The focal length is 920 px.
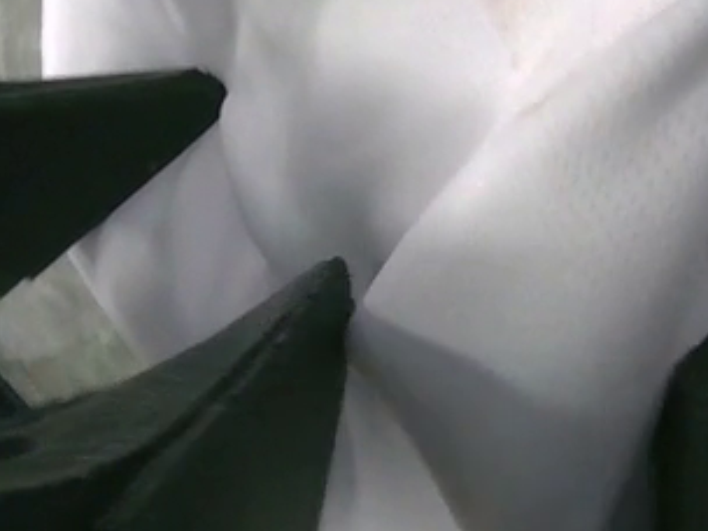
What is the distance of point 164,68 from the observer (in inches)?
8.43

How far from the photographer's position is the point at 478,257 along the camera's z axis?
0.112 meters

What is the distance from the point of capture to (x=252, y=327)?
0.117 metres

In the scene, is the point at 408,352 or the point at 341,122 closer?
the point at 408,352

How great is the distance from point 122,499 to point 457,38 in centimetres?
8.0

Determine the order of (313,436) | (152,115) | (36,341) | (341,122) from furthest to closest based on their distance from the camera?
1. (36,341)
2. (152,115)
3. (341,122)
4. (313,436)

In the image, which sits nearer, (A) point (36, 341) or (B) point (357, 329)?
(B) point (357, 329)

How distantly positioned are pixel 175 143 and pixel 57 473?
160 mm

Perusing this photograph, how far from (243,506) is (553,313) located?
1.55 inches

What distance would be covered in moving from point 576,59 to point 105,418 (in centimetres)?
6.2

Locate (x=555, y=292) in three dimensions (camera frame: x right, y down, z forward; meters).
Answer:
(0.023, 0.003, 0.105)

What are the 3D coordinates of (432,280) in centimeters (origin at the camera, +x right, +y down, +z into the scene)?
(1.0, 0.2, 12.1)

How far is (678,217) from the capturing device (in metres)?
0.095

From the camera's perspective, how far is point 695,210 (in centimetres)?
9.4

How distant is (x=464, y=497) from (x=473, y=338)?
0.026 m

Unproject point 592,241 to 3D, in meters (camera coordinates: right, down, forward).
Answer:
(0.026, -0.003, 0.100)

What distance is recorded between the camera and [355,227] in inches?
6.36

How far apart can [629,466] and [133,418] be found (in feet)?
0.196

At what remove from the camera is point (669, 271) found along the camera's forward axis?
9.8cm

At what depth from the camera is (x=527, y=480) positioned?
11.8cm

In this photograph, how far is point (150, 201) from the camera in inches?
8.86

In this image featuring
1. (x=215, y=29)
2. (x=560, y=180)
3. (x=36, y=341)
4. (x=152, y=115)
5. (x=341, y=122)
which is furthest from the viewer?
(x=36, y=341)

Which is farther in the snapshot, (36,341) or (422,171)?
(36,341)
